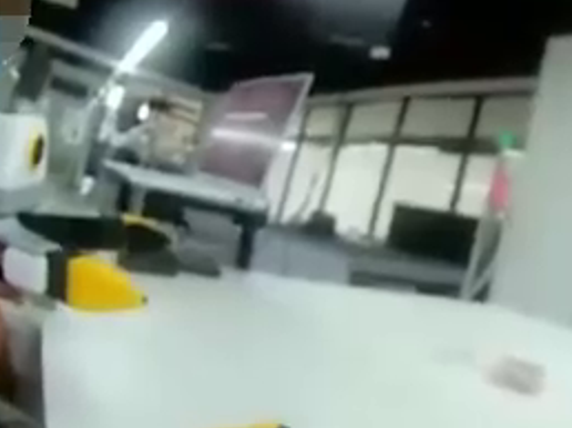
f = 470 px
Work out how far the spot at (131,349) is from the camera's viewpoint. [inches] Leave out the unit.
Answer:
14.8
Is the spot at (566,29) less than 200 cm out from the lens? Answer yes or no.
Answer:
no
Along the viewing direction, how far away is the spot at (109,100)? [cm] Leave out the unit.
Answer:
519.9
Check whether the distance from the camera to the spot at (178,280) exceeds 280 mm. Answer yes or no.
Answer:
yes
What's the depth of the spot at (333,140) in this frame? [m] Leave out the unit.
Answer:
5.284
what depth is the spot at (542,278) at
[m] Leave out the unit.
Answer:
2.492
